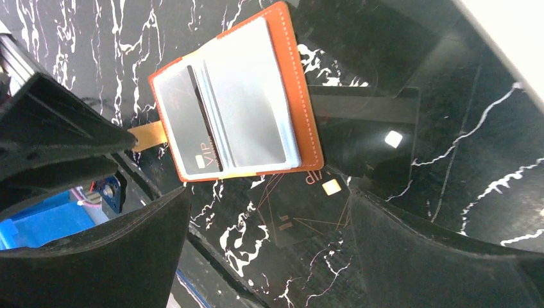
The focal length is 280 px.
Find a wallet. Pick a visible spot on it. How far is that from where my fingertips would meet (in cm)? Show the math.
Where the fingertips would meet: pixel (268, 192), depth ≈ 14.9 cm
Wallet: pixel (231, 94), depth ≈ 19.8 cm
Forward = object depth − fingertip depth = 19.8 − 14.9 = 4.9 cm
Right of the fingertips ≈ -2.7 cm
Down from the fingertips ≈ -6.3 cm
Total distance = √(forward² + right² + down²) = √(4.9² + (-2.7)² + (-6.3)²) = 8.4 cm
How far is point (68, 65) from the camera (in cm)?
36.6
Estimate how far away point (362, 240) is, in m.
0.127
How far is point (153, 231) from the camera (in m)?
0.101
